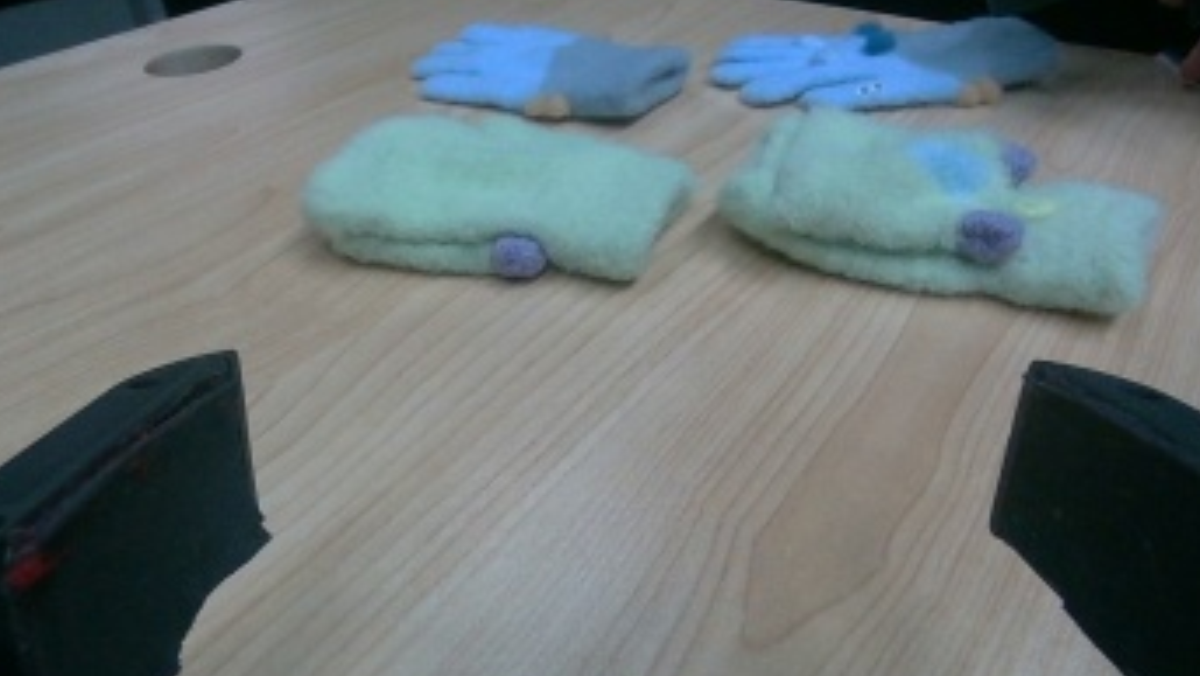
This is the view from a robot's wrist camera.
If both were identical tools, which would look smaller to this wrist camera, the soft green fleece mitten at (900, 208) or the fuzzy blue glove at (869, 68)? the fuzzy blue glove
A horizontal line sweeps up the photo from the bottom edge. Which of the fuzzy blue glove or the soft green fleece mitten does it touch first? the soft green fleece mitten
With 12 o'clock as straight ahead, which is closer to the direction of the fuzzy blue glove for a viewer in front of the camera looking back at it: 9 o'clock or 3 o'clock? 9 o'clock
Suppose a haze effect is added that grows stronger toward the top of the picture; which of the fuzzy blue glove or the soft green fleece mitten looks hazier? the fuzzy blue glove
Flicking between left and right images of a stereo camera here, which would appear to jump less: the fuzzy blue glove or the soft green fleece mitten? the fuzzy blue glove
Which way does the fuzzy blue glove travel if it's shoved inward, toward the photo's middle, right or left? left
